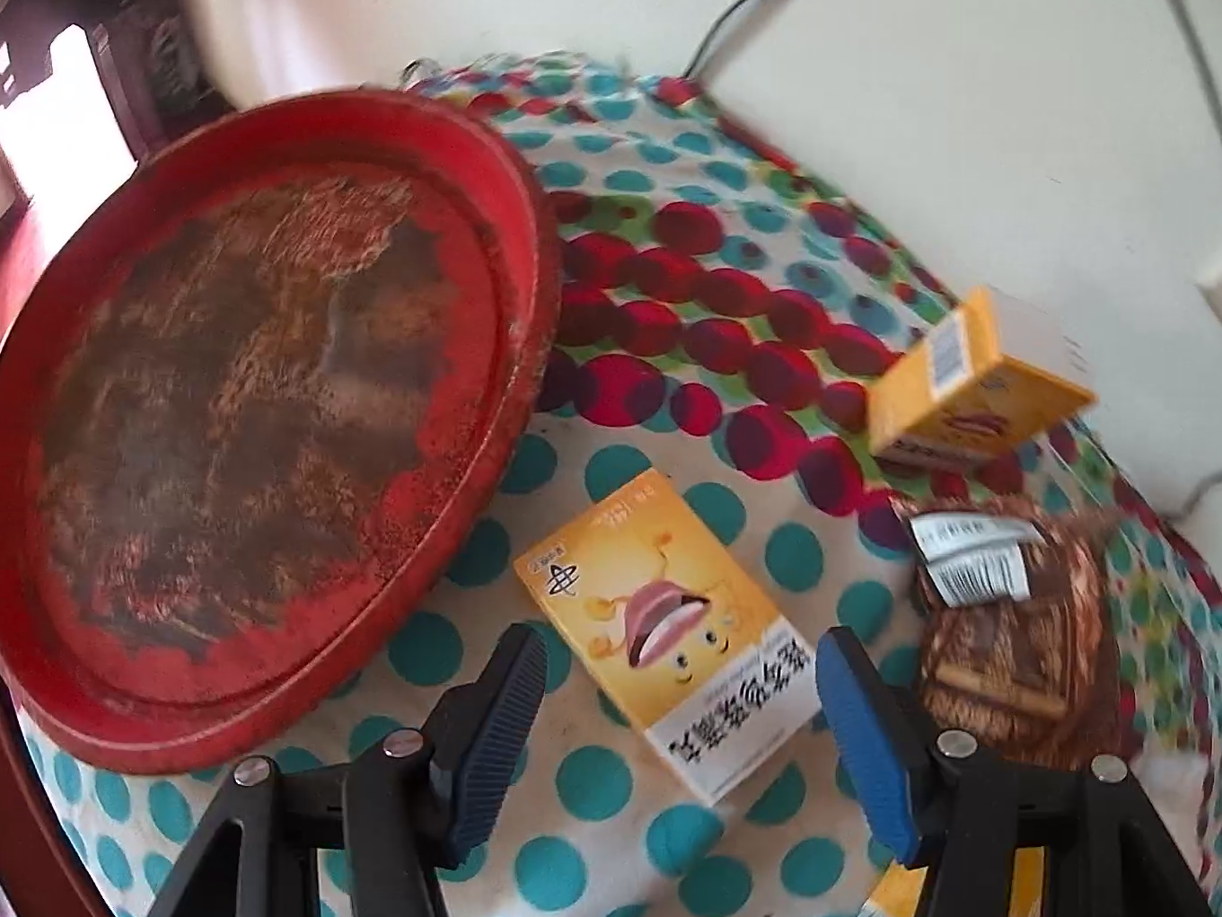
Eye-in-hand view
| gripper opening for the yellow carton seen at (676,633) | 61 mm |
